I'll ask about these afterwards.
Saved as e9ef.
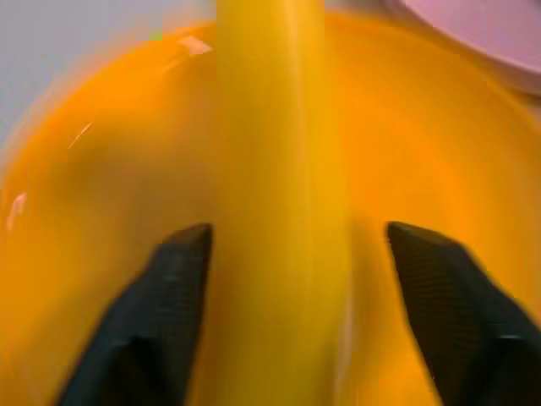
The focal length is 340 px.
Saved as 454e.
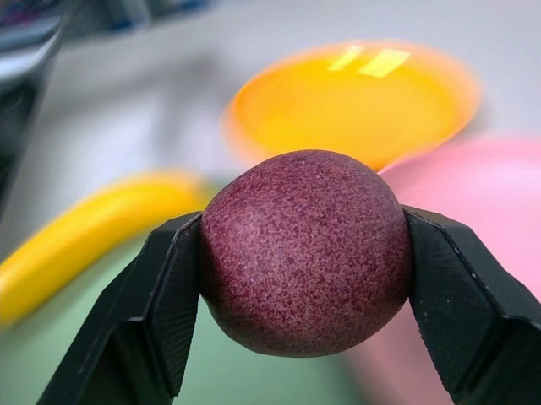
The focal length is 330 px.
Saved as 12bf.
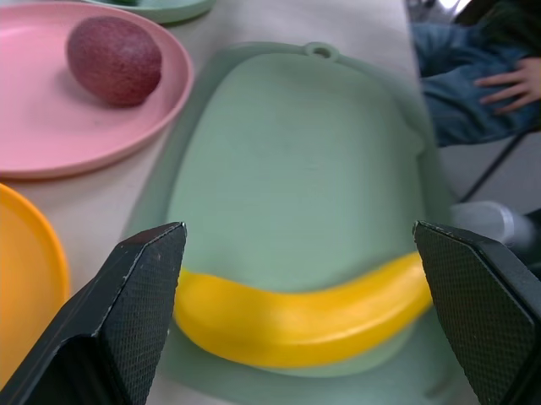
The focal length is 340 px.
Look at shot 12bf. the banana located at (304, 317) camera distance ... 15 cm
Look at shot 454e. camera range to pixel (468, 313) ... 6 cm
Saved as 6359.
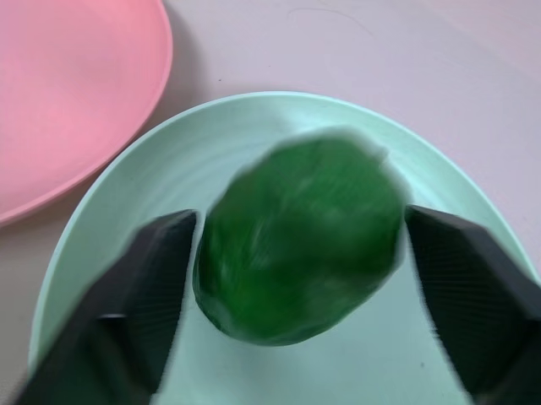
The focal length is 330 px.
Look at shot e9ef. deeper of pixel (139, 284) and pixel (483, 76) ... pixel (483, 76)
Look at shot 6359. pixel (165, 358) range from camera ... 7 cm
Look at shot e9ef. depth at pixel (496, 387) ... 6 cm
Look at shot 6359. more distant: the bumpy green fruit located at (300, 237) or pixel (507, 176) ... pixel (507, 176)
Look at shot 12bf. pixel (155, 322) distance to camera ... 8 cm
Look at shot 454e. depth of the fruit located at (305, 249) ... 8 cm
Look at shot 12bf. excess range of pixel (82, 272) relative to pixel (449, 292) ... 10 cm
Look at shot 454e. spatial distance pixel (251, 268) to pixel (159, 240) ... 2 cm
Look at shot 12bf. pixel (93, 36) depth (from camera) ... 21 cm
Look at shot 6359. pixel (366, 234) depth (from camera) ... 8 cm
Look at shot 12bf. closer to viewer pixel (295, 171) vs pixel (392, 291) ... pixel (392, 291)
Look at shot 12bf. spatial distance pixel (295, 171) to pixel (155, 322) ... 18 cm
